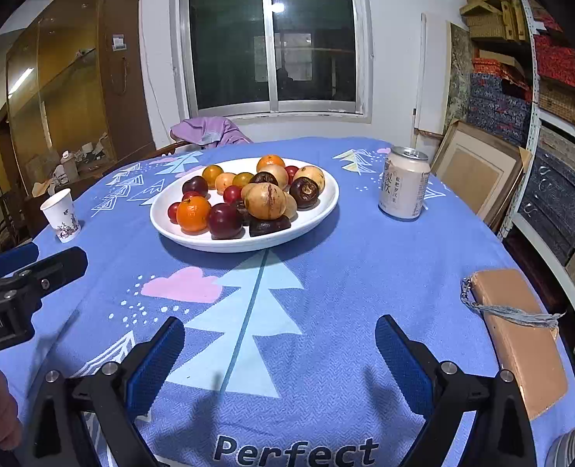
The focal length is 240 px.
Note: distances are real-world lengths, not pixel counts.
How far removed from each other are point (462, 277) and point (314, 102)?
4.711 feet

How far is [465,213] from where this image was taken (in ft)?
0.992

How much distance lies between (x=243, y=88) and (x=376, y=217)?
1.423m

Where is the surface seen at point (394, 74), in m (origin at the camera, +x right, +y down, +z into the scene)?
(0.637, -0.955, 1.084)

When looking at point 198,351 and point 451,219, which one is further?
point 451,219

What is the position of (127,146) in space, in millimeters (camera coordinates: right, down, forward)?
(-907, -519, 1077)

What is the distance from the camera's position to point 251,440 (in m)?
0.106

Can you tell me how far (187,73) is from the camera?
121.0 cm

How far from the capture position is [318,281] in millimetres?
221

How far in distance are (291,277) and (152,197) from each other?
33.7 cm

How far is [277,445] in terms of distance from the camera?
0.103 metres

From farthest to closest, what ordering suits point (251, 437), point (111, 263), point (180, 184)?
point (180, 184) > point (111, 263) > point (251, 437)

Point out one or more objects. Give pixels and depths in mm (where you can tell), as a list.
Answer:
- paper cup (61, 215)
- drink can (404, 182): 274 mm
- brown pouch (520, 336)
- white oval plate (318, 215)

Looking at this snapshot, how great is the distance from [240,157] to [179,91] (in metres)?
1.157

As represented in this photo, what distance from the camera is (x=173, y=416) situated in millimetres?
115

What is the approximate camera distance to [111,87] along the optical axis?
818 mm

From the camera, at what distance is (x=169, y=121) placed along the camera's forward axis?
128.7 centimetres

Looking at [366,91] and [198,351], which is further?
[366,91]
